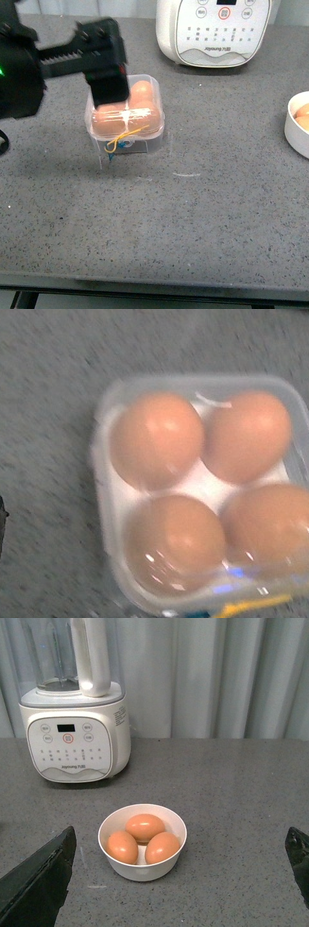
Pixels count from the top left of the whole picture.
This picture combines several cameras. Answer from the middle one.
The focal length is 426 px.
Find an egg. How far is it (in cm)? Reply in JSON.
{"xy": [157, 441], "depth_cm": 17.4}
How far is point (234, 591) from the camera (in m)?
0.167
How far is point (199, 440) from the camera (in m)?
0.181
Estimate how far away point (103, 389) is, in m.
0.244
